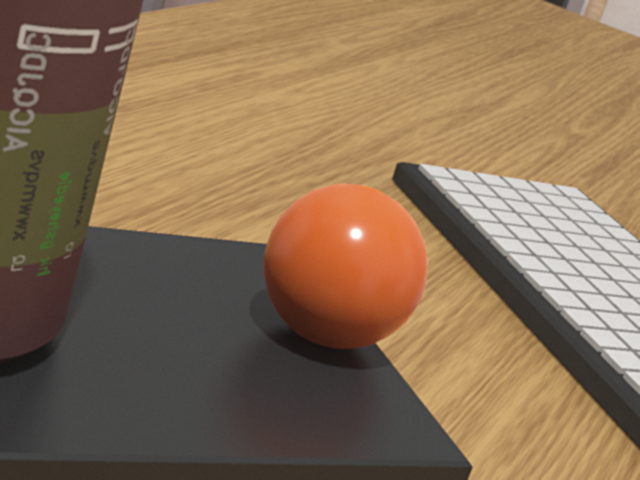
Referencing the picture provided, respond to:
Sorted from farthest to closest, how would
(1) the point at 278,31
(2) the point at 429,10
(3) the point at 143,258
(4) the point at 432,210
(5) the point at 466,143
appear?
(2) the point at 429,10 > (1) the point at 278,31 > (5) the point at 466,143 > (4) the point at 432,210 > (3) the point at 143,258

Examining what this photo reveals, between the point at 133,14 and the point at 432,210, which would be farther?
the point at 432,210

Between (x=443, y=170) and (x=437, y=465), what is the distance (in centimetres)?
47.6

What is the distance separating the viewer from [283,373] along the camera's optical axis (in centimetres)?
33.0

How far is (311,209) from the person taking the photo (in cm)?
33.4

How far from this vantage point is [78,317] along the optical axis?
1.070ft

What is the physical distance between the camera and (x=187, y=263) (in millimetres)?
373

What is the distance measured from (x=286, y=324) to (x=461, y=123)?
2.007ft

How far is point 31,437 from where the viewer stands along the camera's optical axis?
0.274m

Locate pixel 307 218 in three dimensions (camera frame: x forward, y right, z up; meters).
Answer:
(0.333, -0.003, 0.005)

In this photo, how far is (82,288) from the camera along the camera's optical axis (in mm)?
341

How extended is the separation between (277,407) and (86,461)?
5.6 centimetres

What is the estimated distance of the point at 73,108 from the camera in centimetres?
26.8

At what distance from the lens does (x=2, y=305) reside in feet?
0.918

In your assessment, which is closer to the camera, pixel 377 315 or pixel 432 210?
pixel 377 315

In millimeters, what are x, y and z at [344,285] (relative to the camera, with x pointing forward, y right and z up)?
(326, 6, -11)
